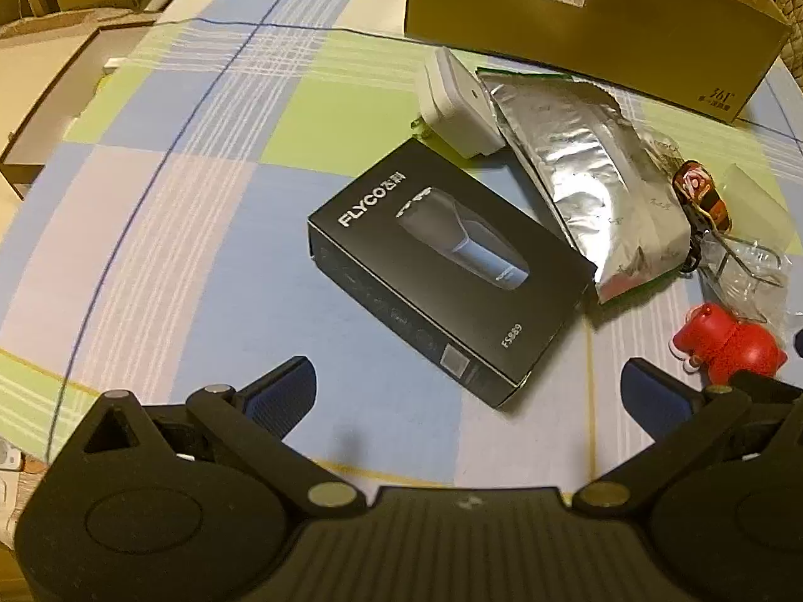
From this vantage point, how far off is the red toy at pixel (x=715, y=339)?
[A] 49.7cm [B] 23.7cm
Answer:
B
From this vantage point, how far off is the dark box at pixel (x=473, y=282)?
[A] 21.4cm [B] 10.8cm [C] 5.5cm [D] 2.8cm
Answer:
A
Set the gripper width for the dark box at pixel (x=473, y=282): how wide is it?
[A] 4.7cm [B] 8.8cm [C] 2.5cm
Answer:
B
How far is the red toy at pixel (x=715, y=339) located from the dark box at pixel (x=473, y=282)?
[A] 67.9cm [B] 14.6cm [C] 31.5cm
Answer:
B
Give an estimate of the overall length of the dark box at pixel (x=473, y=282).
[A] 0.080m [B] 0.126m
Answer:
B
